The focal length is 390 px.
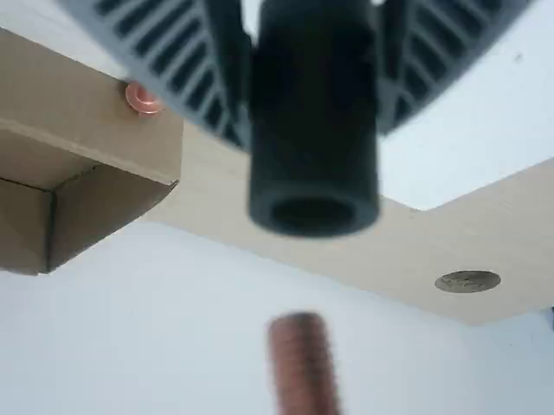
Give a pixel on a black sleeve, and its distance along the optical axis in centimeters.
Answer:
(314, 130), 8.8 centimeters

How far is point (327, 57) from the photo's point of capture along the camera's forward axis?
89 millimetres

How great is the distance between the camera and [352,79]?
9.0 centimetres

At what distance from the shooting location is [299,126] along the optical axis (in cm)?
8.8

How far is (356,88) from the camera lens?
0.294 ft

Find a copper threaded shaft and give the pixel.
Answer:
[302,362]

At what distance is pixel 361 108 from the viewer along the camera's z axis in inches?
3.54

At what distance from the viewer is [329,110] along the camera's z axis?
8.8 centimetres
